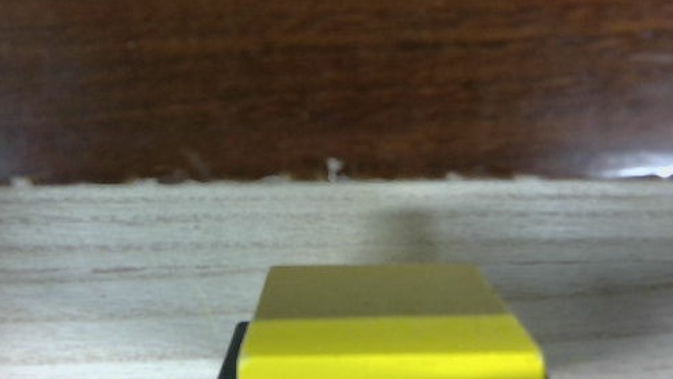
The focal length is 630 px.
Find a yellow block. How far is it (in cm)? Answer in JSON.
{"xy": [406, 355], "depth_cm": 10.2}
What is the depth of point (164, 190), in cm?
16.5
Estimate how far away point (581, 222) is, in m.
0.171
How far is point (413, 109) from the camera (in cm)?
8.9
